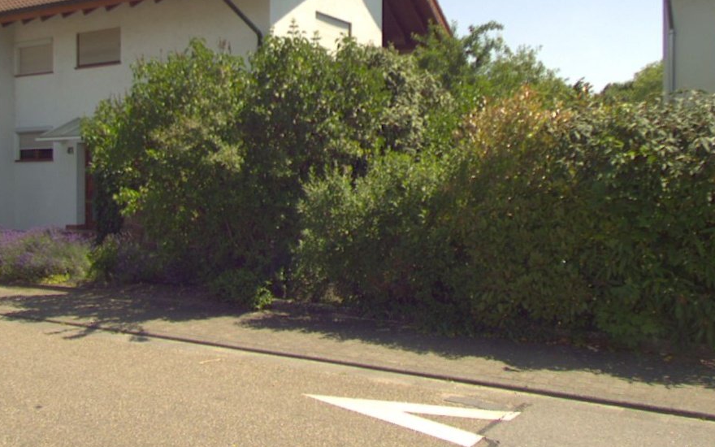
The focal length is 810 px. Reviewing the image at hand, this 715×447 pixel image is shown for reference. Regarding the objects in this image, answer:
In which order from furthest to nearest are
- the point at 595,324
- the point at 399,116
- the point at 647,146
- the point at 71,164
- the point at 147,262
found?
1. the point at 71,164
2. the point at 399,116
3. the point at 147,262
4. the point at 595,324
5. the point at 647,146

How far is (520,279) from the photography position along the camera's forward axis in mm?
8039

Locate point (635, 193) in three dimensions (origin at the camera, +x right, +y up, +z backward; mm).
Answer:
(2449, 265, -7525)

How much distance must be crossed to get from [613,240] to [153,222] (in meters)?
7.70

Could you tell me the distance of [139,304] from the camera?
10431mm

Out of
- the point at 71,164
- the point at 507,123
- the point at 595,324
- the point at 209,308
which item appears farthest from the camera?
the point at 71,164

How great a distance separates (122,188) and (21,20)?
23.4 feet

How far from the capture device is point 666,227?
7.42 meters

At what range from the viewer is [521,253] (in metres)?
8.14

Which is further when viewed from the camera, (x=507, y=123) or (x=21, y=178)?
(x=21, y=178)

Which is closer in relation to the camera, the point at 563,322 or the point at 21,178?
the point at 563,322

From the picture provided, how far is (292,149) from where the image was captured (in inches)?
403

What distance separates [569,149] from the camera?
7.96 meters

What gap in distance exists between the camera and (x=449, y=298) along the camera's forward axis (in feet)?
28.5

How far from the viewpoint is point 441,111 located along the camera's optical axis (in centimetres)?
1345

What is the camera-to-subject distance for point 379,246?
8.72 m

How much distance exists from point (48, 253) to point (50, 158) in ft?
27.9

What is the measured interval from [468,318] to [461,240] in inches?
30.9

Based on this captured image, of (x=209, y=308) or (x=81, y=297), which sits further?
(x=81, y=297)

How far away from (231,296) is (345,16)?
1105 cm

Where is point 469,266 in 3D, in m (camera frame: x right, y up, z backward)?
(1.13, -0.42, -8.60)

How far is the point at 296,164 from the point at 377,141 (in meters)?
2.52

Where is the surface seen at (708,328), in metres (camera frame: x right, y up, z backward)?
(3.14, -0.91, -7.80)
